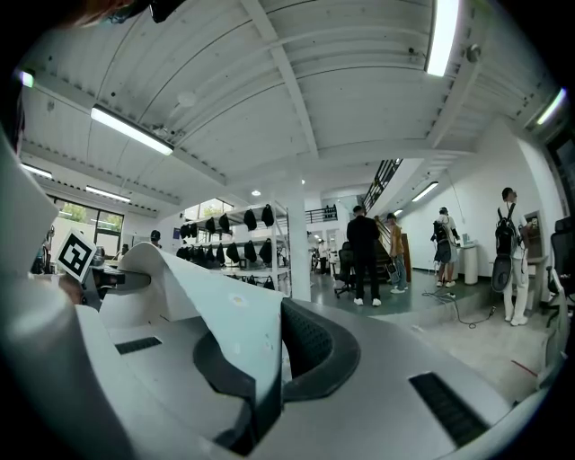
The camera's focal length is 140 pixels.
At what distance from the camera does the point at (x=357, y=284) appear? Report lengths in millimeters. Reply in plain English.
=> From where the picture was taken, the point at (x=357, y=284) is about 2078 millimeters away.
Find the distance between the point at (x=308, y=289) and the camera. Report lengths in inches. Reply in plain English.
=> In camera coordinates, the point at (x=308, y=289) has a depth of 69.8 inches.
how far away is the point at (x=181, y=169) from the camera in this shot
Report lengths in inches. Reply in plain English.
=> The range from the camera to the point at (x=181, y=169) is 83.1 inches.
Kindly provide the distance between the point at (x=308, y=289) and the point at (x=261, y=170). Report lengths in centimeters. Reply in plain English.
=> As the crow flies, the point at (x=308, y=289) to the point at (x=261, y=170) is 211.9 centimeters.
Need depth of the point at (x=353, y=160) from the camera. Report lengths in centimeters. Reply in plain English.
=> Relative to the camera, the point at (x=353, y=160) sits at a depth of 185.9 centimeters.
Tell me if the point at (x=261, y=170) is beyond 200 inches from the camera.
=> no
